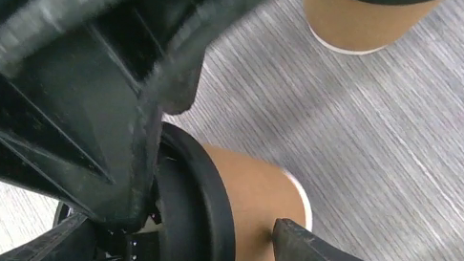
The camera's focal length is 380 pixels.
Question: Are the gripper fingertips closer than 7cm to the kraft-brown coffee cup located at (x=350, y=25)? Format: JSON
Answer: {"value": false}

